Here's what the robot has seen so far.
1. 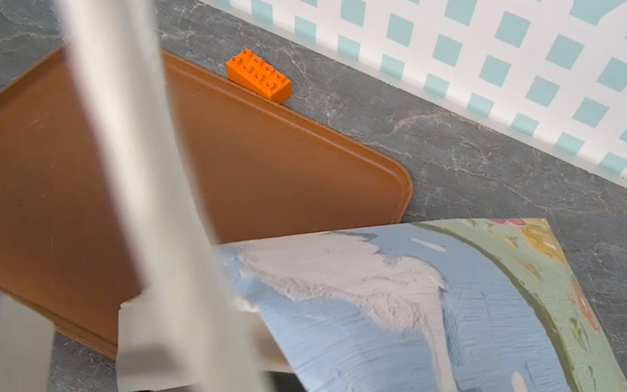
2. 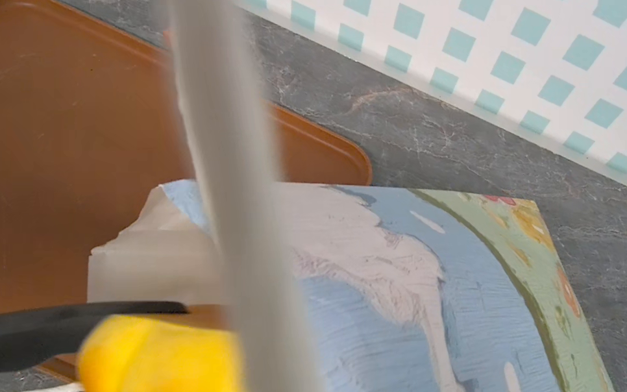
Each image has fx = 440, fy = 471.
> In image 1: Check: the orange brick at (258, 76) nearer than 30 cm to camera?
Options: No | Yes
No
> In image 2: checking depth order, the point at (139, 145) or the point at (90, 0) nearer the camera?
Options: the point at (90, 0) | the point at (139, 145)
the point at (139, 145)
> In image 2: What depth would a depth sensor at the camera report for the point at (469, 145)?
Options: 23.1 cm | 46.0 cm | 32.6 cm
46.0 cm
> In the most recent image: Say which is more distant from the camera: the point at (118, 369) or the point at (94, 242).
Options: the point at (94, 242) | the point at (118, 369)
the point at (94, 242)
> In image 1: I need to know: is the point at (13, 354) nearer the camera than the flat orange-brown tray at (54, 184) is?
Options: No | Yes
Yes
